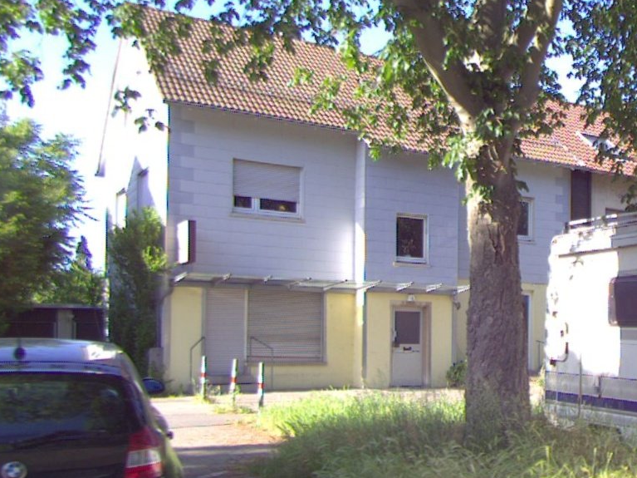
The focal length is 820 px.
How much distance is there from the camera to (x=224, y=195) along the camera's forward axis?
69.4ft

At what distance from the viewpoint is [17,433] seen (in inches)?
177

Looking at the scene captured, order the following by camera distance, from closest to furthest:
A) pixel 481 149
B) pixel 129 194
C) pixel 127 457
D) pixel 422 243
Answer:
pixel 127 457 < pixel 481 149 < pixel 422 243 < pixel 129 194

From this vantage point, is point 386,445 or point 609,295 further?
point 609,295

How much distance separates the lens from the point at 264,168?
21.8 m

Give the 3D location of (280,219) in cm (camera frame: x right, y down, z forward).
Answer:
(-88, -47, 2160)

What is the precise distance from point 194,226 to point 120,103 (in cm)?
1187

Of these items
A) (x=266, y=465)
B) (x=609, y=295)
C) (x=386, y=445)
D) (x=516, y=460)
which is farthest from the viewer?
(x=609, y=295)

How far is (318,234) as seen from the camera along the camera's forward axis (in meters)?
21.9

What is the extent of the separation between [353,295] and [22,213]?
7716 millimetres

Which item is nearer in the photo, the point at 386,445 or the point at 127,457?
the point at 127,457

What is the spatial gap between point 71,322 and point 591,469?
29368mm

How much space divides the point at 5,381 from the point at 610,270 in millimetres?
6358

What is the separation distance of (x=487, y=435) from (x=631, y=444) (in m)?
1.29

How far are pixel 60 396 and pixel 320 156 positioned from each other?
56.9ft

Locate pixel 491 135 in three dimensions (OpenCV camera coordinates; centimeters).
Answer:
(158, -92, 751)

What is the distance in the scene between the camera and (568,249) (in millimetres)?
9702

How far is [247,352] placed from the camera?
69.5ft

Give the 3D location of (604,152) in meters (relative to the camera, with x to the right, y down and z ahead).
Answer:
(3.93, -1.20, 11.00)

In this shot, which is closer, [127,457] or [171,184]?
[127,457]

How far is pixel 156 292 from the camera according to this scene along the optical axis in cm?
2049

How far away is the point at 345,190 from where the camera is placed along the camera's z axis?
73.4ft

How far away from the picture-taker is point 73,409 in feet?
16.8
